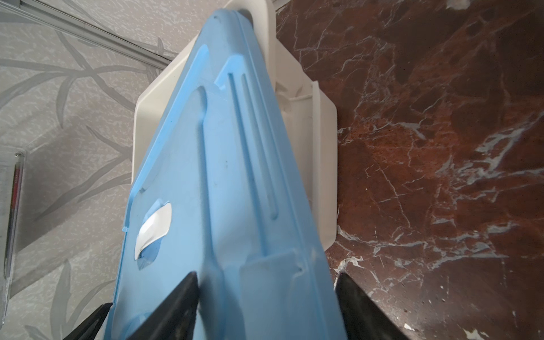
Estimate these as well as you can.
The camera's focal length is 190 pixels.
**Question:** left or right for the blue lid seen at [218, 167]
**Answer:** Left.

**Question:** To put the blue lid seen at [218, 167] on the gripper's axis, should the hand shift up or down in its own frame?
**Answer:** Up.

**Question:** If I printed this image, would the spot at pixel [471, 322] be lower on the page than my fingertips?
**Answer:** Yes.

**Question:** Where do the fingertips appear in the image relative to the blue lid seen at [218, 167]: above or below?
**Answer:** Below.

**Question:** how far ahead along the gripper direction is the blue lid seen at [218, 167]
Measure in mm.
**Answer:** 39 millimeters.

